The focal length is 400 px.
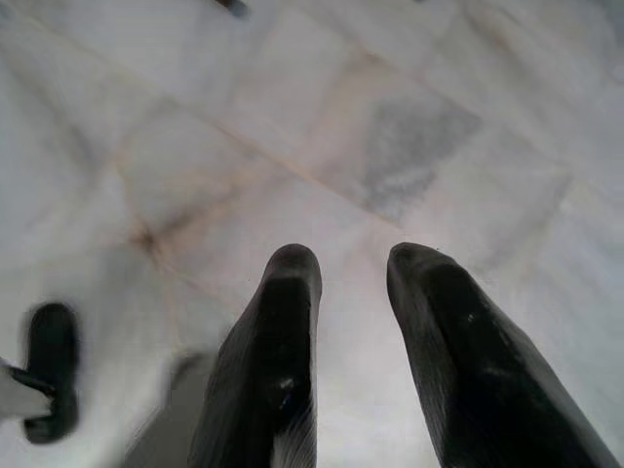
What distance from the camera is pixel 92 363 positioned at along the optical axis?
59.9 centimetres

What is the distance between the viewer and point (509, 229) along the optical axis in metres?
0.678

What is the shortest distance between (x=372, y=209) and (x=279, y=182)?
0.164 meters

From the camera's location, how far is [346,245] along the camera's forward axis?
65.2cm

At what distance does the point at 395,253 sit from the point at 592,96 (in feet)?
3.150

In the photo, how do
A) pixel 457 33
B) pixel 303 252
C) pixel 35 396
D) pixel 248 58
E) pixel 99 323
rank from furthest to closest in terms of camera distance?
pixel 457 33
pixel 248 58
pixel 99 323
pixel 35 396
pixel 303 252

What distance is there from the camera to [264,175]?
66.2 cm

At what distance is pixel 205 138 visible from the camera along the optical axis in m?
0.666

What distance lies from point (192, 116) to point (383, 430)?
0.603m

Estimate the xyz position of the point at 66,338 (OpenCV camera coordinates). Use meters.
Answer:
(-0.368, 0.161, 0.578)

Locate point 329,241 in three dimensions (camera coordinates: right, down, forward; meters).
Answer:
(0.025, 0.018, 0.651)

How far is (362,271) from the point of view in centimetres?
64.7

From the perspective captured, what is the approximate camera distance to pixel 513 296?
2.141ft

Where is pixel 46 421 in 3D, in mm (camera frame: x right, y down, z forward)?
(-368, 262, 534)

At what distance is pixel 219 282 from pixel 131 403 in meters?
0.223

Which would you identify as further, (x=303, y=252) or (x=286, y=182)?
(x=286, y=182)

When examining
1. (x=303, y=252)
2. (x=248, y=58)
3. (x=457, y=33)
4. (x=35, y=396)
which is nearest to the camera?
(x=303, y=252)

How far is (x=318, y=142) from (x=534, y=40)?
0.548 meters

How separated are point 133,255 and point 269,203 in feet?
0.774

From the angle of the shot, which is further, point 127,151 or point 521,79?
point 521,79

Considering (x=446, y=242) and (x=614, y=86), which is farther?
(x=614, y=86)

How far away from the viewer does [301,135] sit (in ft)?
2.227

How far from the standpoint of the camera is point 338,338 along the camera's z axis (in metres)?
0.626
